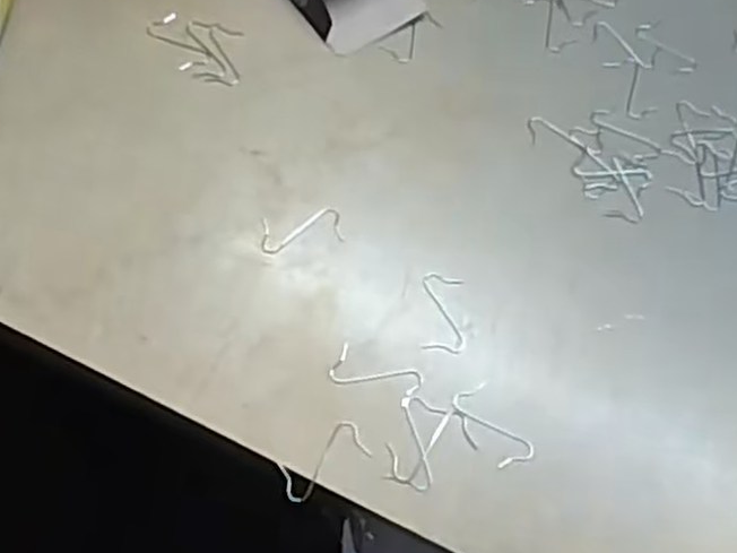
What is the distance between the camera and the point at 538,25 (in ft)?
1.399

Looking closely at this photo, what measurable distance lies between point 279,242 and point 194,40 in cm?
11.8

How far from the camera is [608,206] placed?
1.243ft

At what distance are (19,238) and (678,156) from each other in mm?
293

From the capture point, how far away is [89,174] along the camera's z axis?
37.2 centimetres

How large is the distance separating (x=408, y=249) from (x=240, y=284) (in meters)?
0.072

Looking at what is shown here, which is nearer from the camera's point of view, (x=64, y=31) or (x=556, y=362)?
(x=556, y=362)

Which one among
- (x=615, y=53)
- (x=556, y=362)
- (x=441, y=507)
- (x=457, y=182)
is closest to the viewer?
(x=441, y=507)

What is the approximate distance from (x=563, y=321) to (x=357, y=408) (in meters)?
0.094

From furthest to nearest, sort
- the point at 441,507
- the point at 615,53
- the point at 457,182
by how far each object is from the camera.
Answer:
the point at 615,53
the point at 457,182
the point at 441,507

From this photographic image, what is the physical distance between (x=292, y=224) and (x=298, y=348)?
0.057 m

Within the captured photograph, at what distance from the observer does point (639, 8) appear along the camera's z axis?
17.14 inches

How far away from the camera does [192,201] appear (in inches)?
14.57

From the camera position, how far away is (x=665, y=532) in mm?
317

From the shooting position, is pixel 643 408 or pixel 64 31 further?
pixel 64 31

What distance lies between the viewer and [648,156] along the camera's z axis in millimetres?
392

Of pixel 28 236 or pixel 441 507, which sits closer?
pixel 441 507

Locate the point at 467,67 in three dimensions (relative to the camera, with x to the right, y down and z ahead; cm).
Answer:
(4.7, -10.0, 41.1)

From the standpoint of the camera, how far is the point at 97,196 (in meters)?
0.368

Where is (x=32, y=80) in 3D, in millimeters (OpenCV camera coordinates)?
(-153, -89, 391)

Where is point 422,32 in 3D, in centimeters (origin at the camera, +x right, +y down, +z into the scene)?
(2.6, -12.0, 42.0)

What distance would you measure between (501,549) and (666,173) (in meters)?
0.188

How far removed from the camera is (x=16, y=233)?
1.172 ft
